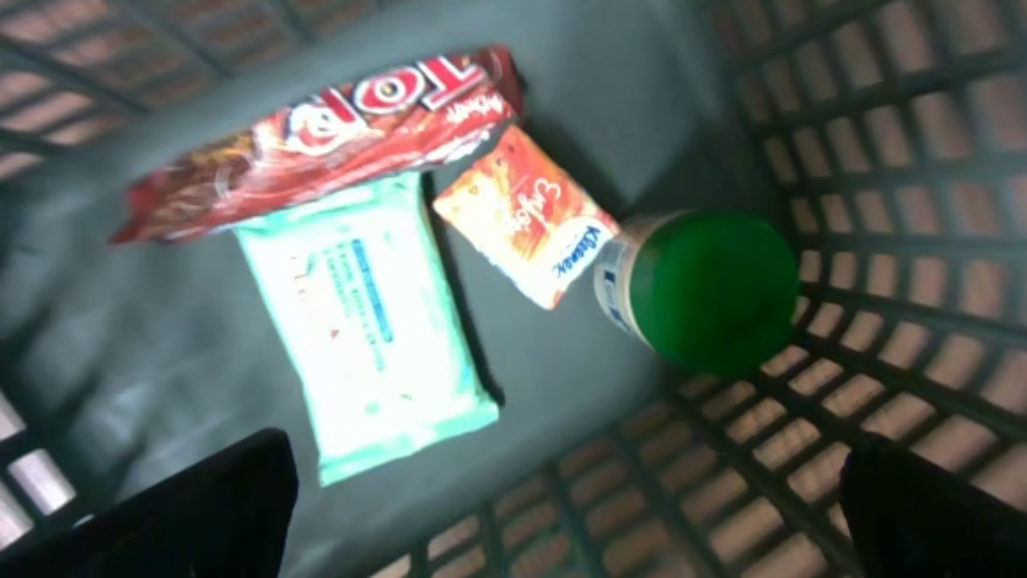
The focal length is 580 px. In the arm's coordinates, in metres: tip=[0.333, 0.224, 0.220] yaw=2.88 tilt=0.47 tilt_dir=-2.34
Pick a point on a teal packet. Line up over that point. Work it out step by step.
Teal packet: at (341, 256)
Going straight down, the gripper lands at: (466, 305)
Gap right in the picture: about -0.056 m
Gap up in the picture: about 0.025 m
Picture right, in the arm's axes = (cos(yaw), sin(yaw)) = (cos(2.88), sin(2.88)) = (-0.966, 0.259)
Picture up, in the arm's axes = (-sin(yaw), cos(yaw)) = (-0.259, -0.966)
Move = gap right * picture right + gap up * picture up = -0.056 * (-0.966, 0.259) + 0.025 * (-0.259, -0.966) = (0.048, -0.039) m
Target = tip + move = (0.333, 0.224) + (0.048, -0.039) = (0.381, 0.185) m
Length of the move = sqrt(0.048^2 + (-0.039)^2) = 0.062 m
Lined up before moving (within 0.02 m)? 0.062 >= 0.02, so no
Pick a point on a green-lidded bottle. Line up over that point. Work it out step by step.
Green-lidded bottle: at (696, 268)
Going straight down, the gripper lands at: (466, 305)
Gap right in the picture: about 0.082 m
Gap up in the picture: about 0.023 m
Picture right, in the arm's axes = (cos(yaw), sin(yaw)) = (cos(2.88), sin(2.88)) = (-0.966, 0.259)
Picture up, in the arm's axes = (-sin(yaw), cos(yaw)) = (-0.259, -0.966)
Move = gap right * picture right + gap up * picture up = 0.082 * (-0.966, 0.259) + 0.023 * (-0.259, -0.966) = (-0.085, -0.001) m
Target = tip + move = (0.333, 0.224) + (-0.085, -0.001) = (0.248, 0.223) m
Length of the move = sqrt((-0.085)^2 + (-0.001)^2) = 0.085 m
Lined up before moving (within 0.02 m)? 0.085 >= 0.02, so no
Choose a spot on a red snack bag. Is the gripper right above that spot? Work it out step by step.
Red snack bag: at (405, 119)
Going straight down, the gripper lands at: (466, 305)
Gap right in the picture: about -0.029 m
Gap up in the picture: about 0.085 m
Picture right, in the arm's axes = (cos(yaw), sin(yaw)) = (cos(2.88), sin(2.88)) = (-0.966, 0.259)
Picture up, in the arm's axes = (-sin(yaw), cos(yaw)) = (-0.259, -0.966)
Move = gap right * picture right + gap up * picture up = -0.029 * (-0.966, 0.259) + 0.085 * (-0.259, -0.966) = (0.006, -0.090) m
Target = tip + move = (0.333, 0.224) + (0.006, -0.090) = (0.339, 0.134) m
Length of the move = sqrt(0.006^2 + (-0.090)^2) = 0.090 m
Lined up (within 0.02 m)? 0.090 >= 0.02, so no
